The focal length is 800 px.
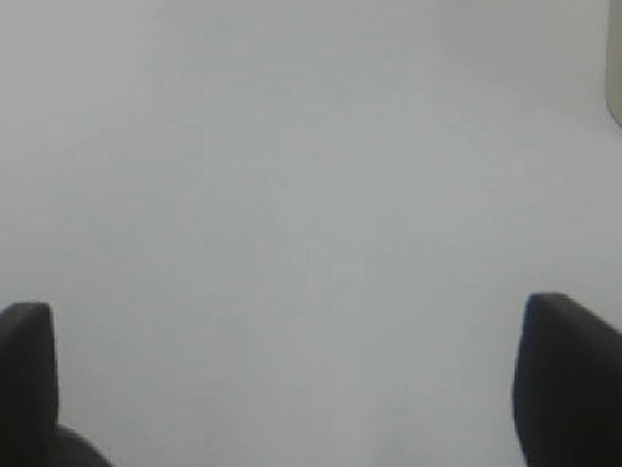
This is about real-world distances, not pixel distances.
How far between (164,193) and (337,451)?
135mm

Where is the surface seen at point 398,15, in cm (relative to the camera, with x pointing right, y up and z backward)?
(4.7, 11.6, -41.9)

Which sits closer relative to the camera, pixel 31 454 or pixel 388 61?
pixel 31 454

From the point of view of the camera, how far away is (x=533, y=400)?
0.118m

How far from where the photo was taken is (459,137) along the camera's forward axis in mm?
389

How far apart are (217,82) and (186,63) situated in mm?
20

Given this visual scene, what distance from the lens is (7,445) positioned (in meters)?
0.103

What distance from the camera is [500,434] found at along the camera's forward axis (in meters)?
0.331

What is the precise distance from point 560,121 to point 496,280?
0.308 feet

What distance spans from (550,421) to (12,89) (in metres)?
0.341

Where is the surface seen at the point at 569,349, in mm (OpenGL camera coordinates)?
(32, -14, -105)

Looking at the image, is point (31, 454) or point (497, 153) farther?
point (497, 153)

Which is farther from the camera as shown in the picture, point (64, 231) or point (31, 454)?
point (64, 231)

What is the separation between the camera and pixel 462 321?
0.350 meters

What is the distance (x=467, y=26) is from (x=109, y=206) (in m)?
0.207

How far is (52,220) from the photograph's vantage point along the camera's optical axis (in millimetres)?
358

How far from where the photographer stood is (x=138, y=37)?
40.4 cm

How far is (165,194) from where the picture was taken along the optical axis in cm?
36.7

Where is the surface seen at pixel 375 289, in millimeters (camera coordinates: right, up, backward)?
(28, -24, -354)

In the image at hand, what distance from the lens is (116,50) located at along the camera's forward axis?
1.312 feet

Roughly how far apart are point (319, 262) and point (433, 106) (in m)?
0.102
